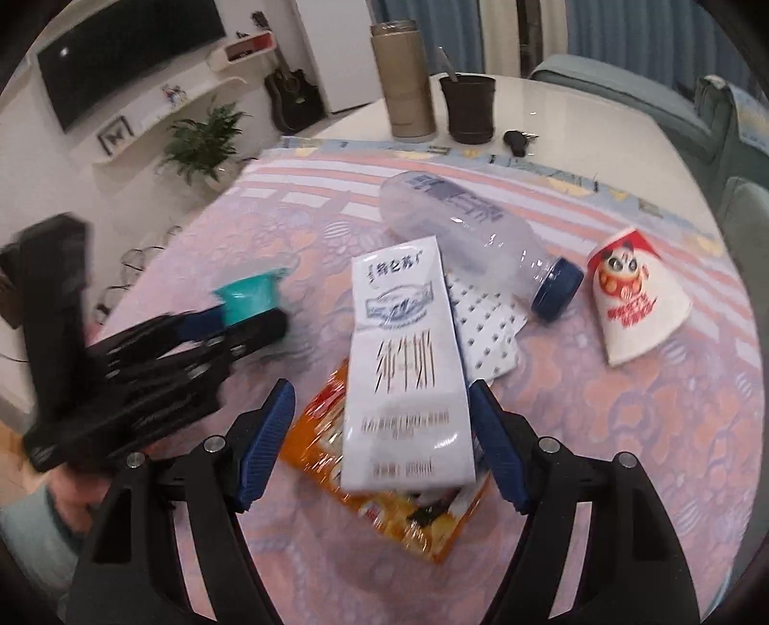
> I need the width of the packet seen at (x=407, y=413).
51 mm
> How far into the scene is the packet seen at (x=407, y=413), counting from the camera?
116 mm
